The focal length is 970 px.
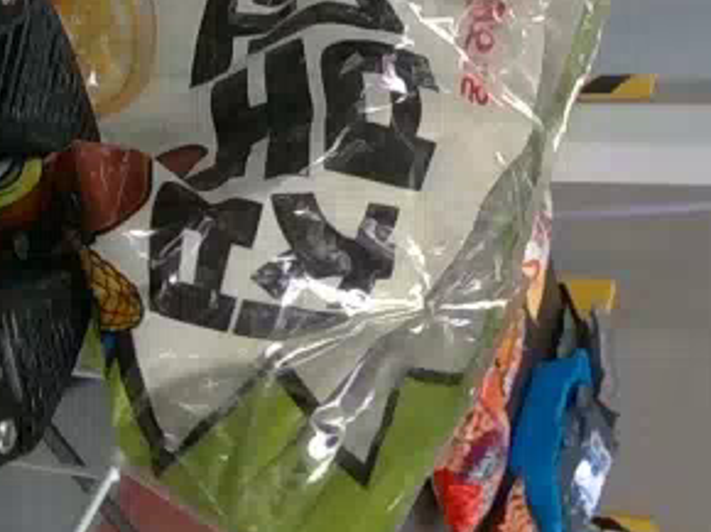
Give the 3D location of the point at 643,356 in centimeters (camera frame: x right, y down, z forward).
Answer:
(52.8, 16.7, 175.0)

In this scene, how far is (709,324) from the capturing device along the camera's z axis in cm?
162.4

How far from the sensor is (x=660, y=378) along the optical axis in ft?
5.810

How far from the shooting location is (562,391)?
1381 millimetres

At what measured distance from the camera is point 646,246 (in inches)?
66.97

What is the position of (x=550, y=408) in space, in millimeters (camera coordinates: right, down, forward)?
(275, 200, 1358)

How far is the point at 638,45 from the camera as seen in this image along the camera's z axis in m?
2.174

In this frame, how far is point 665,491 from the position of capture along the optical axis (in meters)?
2.013

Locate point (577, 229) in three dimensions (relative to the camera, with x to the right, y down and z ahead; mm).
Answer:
(408, -68, 1756)

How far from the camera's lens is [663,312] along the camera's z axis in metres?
1.663

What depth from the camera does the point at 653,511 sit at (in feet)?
6.828

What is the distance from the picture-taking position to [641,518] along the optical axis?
83.50 inches
